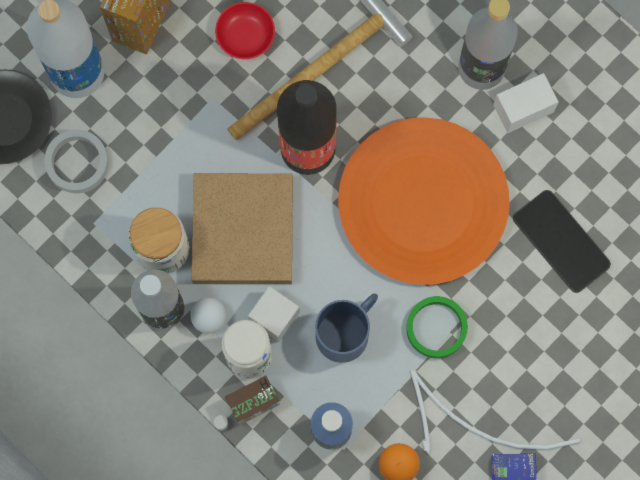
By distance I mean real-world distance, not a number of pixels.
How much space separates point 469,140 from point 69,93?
637 mm

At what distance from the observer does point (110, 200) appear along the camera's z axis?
9.567ft

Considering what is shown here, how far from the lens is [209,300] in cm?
283.7

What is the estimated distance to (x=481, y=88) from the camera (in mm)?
2943

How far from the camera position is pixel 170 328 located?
9.434 feet

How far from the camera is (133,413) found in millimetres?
3611

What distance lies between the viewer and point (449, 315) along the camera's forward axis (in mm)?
2878

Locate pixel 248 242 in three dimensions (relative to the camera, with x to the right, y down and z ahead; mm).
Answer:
(-111, 4, 2864)

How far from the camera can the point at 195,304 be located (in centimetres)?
284.1

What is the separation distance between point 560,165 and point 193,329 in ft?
2.08

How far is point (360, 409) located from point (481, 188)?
0.40 m

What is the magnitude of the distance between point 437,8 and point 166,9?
43.7 cm

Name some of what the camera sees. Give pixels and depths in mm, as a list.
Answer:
- ball [208,315]: 2823 mm

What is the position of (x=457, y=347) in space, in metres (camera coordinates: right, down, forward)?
(0.212, 0.166, 2.844)

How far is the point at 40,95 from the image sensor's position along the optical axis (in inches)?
115.48
